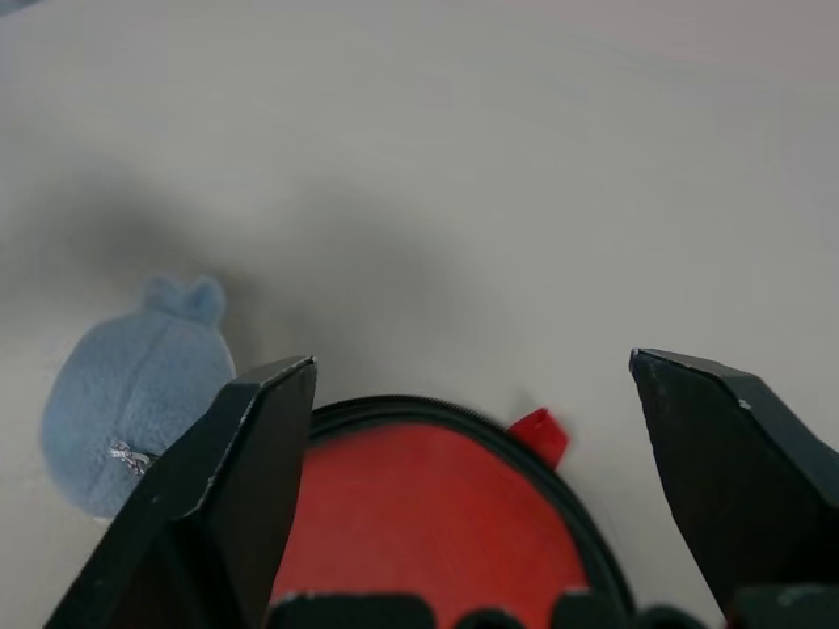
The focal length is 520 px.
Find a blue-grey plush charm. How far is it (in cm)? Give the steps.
Pixel: (144, 374)
Edges: (52, 479), (221, 285)
Span in the image = √((221 − 52)² + (479 − 285)²) = 257 px
Real span ≈ 10.1 cm
Distance from the camera = focal length × real span / span in the image = 520 × 10.1 / 257 = 20.4 cm
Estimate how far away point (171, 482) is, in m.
0.06
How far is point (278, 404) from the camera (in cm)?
8.0
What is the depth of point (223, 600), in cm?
6.3
